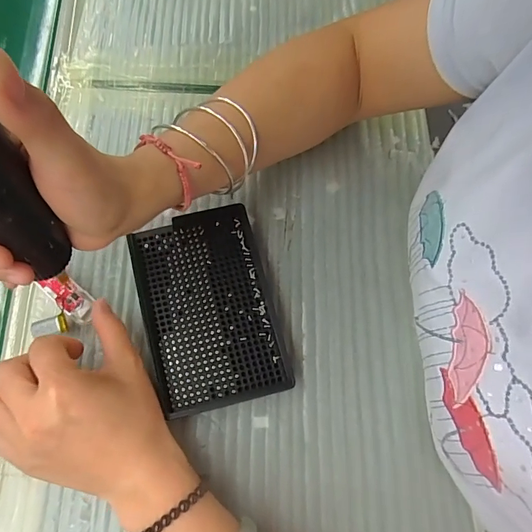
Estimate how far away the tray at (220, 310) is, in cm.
30.9
